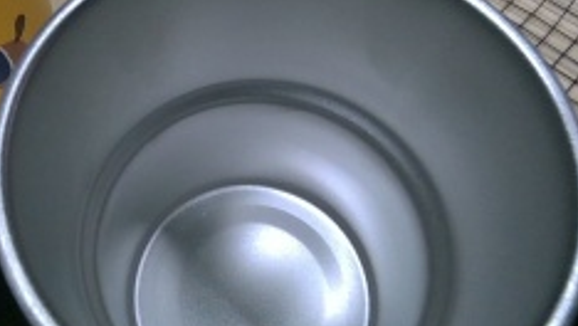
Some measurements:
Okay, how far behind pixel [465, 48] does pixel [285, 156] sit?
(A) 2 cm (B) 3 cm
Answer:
(B)
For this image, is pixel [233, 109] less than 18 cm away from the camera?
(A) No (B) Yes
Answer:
(B)
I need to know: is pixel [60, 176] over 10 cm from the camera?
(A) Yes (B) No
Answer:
(B)
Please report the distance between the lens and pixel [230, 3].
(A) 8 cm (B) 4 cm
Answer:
(A)
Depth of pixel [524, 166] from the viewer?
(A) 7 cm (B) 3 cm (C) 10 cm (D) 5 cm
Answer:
(A)
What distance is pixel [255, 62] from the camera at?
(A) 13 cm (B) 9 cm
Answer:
(B)
